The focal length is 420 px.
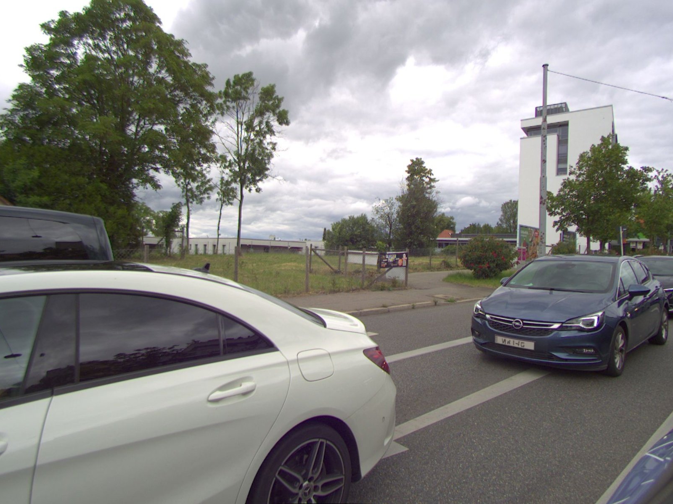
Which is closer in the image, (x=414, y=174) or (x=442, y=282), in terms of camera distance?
(x=442, y=282)

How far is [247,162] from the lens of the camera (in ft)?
111

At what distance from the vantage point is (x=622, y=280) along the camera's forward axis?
224 inches

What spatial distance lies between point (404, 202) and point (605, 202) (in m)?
36.8

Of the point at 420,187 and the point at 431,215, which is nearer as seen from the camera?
the point at 431,215

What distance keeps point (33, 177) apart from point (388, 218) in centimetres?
4602

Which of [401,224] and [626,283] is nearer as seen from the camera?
[626,283]

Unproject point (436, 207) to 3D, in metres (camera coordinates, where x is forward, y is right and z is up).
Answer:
(65.34, 15.52, 6.67)

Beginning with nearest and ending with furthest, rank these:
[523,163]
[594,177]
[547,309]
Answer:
[547,309] → [594,177] → [523,163]

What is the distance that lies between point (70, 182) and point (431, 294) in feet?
61.4

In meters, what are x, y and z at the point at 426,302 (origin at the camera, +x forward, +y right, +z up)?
(11.29, 2.42, -1.31)

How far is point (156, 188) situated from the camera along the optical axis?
23.4 meters

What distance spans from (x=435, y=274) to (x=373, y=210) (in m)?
40.1

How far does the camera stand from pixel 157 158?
27.4 metres

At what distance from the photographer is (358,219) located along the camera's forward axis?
189ft

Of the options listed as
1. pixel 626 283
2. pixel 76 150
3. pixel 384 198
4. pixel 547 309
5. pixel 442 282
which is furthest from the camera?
pixel 384 198

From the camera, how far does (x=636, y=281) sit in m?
5.71

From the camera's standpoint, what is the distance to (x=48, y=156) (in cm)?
2054

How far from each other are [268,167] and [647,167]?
24190 millimetres

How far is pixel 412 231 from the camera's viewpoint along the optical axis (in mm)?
61045

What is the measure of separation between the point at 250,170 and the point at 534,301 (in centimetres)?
2827

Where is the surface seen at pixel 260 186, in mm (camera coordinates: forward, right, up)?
(32487, -5963, 4912)

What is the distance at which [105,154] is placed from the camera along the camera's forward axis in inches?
951
